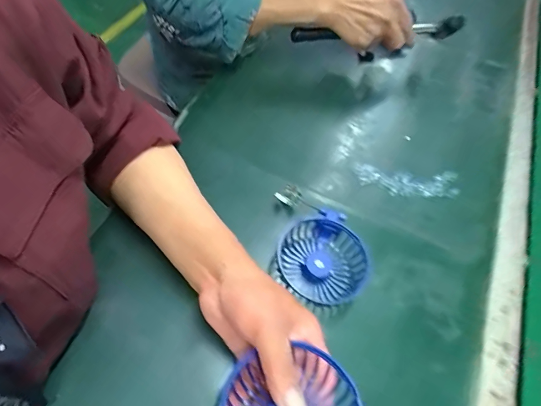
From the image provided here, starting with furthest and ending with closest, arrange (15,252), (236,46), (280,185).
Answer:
1. (236,46)
2. (280,185)
3. (15,252)

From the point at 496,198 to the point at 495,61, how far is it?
254mm

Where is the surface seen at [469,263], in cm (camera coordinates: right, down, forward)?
(21.4, 6.6, 41.1)

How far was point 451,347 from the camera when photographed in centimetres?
36.4

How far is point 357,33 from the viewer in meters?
0.50

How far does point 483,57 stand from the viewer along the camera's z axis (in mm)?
567

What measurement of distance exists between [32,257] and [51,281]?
2.5cm

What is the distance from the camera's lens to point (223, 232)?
1.014 ft

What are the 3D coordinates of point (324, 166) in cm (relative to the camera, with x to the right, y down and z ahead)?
(6.9, -4.7, 47.3)

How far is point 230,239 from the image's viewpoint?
0.999 ft

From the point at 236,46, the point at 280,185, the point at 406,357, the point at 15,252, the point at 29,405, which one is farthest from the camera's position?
the point at 236,46

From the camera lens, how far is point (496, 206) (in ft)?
1.43

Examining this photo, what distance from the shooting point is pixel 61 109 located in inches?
9.13

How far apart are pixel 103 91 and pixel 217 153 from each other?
6.63 inches

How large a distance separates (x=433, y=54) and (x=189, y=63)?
1.335 feet

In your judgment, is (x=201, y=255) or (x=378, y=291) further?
(x=378, y=291)

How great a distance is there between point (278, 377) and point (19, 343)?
0.551 feet

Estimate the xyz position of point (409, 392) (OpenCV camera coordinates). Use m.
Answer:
(0.123, 0.170, 0.334)

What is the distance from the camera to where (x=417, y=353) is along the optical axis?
356 millimetres

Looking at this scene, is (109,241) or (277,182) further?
(277,182)

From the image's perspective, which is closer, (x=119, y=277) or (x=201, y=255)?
(x=201, y=255)

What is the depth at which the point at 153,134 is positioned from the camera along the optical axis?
0.36 meters

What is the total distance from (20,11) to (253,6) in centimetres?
32.0
